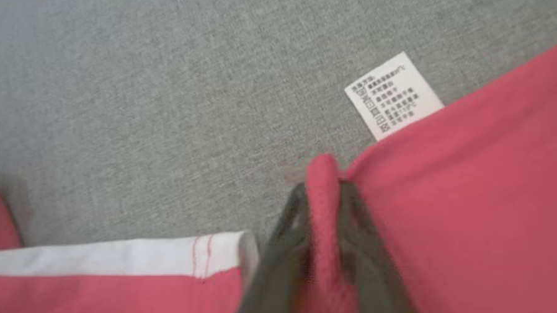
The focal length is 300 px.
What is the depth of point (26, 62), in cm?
15.0
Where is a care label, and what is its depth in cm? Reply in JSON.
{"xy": [392, 95], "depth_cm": 10.8}
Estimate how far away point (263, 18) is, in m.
0.127
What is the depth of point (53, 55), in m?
0.147
